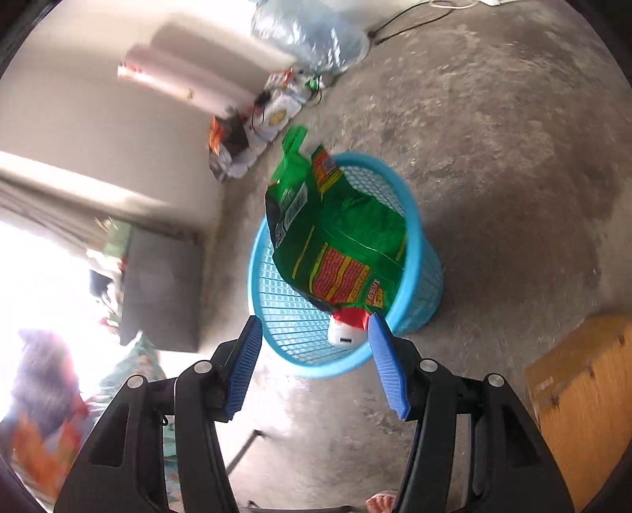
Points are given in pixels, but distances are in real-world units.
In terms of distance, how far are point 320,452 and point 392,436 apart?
195mm

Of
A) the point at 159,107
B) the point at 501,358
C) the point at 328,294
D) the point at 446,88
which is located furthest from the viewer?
the point at 159,107

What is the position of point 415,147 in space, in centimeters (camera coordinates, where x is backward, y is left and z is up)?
(-41.3, -20.1, 22.3)

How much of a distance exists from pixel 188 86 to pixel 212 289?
35.57 inches

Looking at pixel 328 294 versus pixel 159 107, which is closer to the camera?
pixel 328 294

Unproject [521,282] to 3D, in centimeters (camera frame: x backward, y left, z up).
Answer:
(-23.9, -28.2, -3.0)

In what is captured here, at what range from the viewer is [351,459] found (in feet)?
1.171

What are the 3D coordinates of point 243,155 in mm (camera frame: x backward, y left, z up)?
(-910, 288, 434)

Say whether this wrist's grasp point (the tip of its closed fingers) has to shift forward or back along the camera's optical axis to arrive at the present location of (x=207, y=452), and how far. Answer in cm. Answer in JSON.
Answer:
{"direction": "back", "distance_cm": 8.8}

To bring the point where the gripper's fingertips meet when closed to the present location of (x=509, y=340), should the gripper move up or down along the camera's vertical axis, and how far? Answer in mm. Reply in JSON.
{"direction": "down", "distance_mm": 70}

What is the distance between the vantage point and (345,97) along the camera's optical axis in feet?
2.038

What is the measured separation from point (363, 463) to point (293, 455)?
21.3 centimetres

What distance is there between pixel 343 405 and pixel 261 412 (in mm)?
308

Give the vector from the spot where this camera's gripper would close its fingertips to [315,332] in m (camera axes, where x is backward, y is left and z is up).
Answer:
(-0.154, -0.002, -0.049)

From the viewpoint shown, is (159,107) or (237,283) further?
(159,107)

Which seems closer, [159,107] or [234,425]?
[234,425]

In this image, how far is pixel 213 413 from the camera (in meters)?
0.061

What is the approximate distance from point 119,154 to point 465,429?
1.459m

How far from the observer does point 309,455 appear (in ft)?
1.406

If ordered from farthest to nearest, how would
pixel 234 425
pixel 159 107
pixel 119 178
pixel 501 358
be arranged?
1. pixel 159 107
2. pixel 119 178
3. pixel 234 425
4. pixel 501 358

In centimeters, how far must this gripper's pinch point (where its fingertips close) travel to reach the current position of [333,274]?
8.9

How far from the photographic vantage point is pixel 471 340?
10.94 inches

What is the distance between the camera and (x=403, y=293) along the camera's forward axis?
16.8 centimetres

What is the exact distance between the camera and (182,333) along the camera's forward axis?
0.985 metres

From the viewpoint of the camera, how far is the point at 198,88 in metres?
0.754

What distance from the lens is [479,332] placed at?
27.2 cm

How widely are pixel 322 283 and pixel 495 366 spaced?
274 mm
